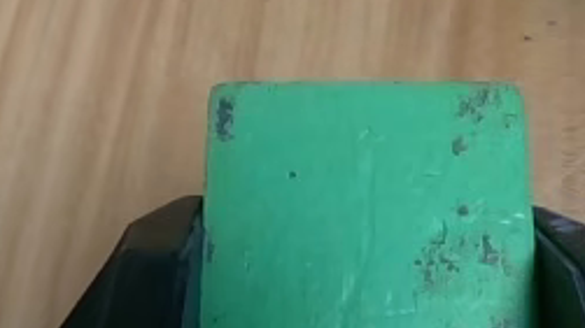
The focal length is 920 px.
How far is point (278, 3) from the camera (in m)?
0.221
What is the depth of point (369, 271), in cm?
10.7
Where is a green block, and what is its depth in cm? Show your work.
Pixel: (371, 205)
Edge pixels: (206, 255), (532, 255)
Apparent size = 532 - 206 = 326 px
True size ≈ 3.8 cm
Distance from the camera = focal length · true size / apparent size = 920 · 3.8 / 326 = 10.7 cm
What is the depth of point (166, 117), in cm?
20.9
